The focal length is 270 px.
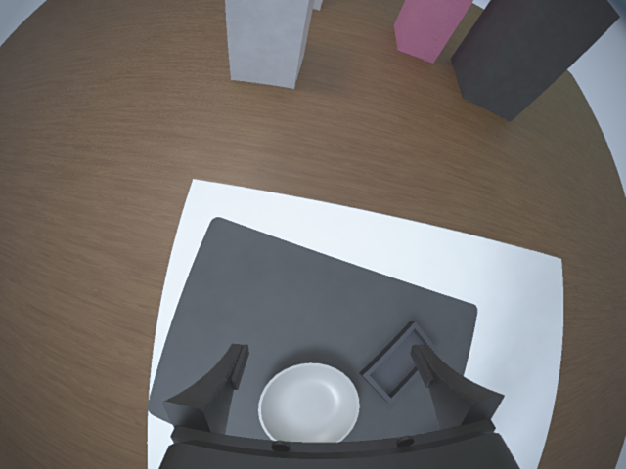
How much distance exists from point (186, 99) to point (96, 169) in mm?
593

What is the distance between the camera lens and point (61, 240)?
0.902m

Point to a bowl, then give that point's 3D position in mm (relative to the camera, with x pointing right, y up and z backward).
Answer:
[309, 405], at (-4, -210, -290)

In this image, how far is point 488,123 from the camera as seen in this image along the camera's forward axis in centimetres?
154.5

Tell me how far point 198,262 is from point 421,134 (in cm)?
142.1

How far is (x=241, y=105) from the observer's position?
4.070 ft

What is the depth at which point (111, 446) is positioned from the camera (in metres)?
0.692

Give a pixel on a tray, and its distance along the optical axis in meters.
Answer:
[396,363], 0.321 meters

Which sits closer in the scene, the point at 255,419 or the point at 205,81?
the point at 255,419

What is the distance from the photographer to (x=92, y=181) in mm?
1007

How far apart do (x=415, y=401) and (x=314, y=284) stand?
221 mm

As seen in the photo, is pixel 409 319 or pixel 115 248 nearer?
pixel 409 319

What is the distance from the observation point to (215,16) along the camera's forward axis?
4.796 ft

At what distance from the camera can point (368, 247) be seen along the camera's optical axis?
1.196 ft

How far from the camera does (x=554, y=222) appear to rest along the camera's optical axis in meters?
1.421

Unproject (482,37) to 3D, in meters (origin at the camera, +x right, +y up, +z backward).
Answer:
(1.158, 1.345, -1.258)

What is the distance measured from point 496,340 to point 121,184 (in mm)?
1425

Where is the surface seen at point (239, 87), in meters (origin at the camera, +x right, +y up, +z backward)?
(-0.394, 0.786, -1.274)

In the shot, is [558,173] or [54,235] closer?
[54,235]
